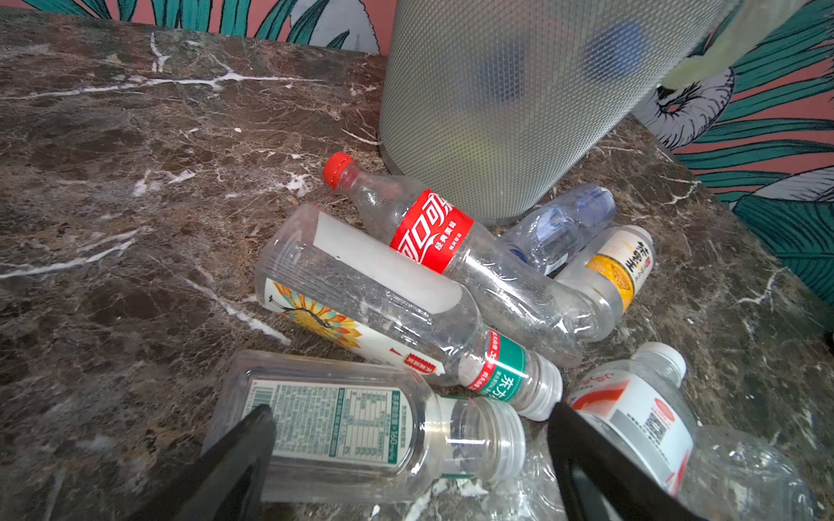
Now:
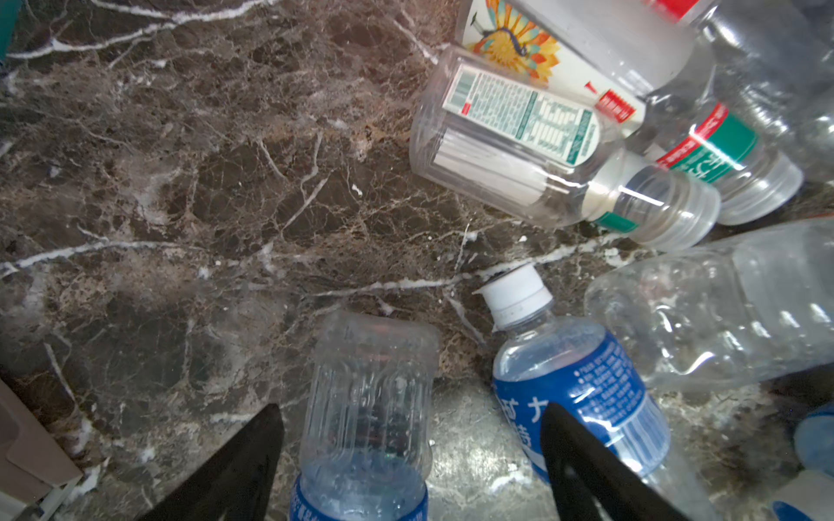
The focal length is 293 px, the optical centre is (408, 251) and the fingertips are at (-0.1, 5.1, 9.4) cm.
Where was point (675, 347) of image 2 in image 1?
out of view
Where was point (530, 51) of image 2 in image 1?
[333, 325]
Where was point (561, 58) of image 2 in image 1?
[362, 331]
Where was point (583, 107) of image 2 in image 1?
[390, 389]
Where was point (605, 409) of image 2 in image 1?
out of view
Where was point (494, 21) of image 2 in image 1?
[291, 303]
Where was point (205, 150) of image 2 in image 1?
out of view
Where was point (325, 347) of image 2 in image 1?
out of view
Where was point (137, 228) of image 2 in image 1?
out of view
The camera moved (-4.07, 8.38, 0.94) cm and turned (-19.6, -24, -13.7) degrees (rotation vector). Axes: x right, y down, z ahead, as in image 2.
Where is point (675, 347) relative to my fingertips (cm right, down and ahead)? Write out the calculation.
Same point in image 1: out of view, so can't triangulate
Depth by eye ≈ 12.6 cm
Right of the camera ≈ 11.5 cm
Down from the camera ≈ 3.9 cm
From the fingertips = (right, down, depth) − fingertips = (11.5, 3.9, 12.6) − (-0.1, 5.1, 9.4) = (11.6, -1.2, 3.2) cm
Would the fingertips close on that exact spot? no
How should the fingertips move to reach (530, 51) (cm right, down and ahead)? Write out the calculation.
Same point in image 1: (333, 325)
Lens distortion: small, but non-square pixels can throw off triangulation
Depth by eye ≈ 16.7 cm
Right of the camera ≈ 7.0 cm
Down from the camera ≈ -10.7 cm
From the fingertips = (right, down, depth) − fingertips = (7.0, -10.7, 16.7) − (-0.1, 5.1, 9.4) = (7.1, -15.8, 7.3) cm
Would the fingertips close on that exact spot? no
